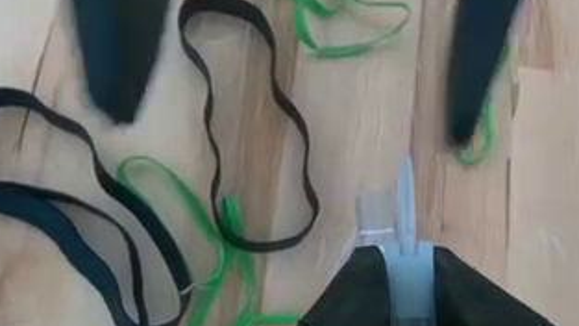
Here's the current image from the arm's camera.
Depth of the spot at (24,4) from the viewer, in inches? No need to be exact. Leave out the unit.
14
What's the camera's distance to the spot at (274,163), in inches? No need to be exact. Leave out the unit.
13
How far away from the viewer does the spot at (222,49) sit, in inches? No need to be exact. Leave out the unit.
13
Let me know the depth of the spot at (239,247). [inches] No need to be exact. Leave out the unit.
12
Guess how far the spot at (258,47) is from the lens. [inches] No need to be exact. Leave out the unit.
13
